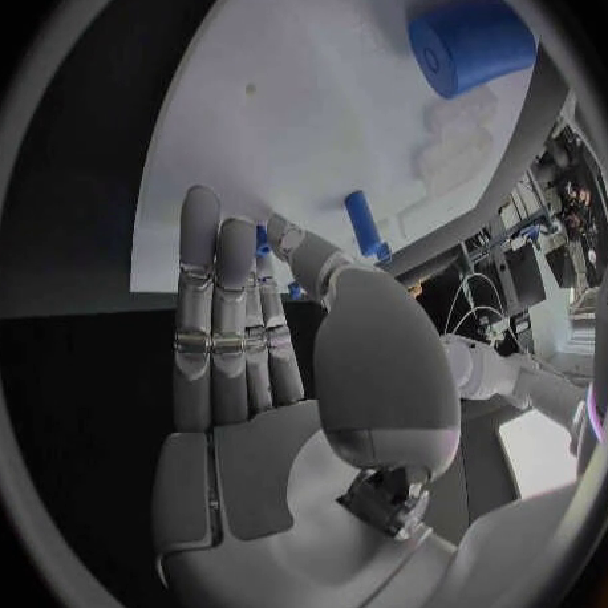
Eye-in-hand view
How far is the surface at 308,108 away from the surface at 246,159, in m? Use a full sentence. The distance of the surface at 308,108 from the surface at 246,159 is about 0.036 metres.
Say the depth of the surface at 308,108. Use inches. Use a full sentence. The camera sees the surface at 308,108 at a depth of 2.4 inches.
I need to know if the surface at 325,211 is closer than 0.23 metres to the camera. Yes
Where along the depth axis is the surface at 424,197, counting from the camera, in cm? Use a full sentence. The distance between the lens and the surface at 424,197 is 16.3 centimetres.
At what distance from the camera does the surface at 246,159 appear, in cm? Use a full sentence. Looking through the camera, the surface at 246,159 is about 7.6 centimetres away.
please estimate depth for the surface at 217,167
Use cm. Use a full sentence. From the viewpoint of this photo, the surface at 217,167 is 7.2 centimetres away.
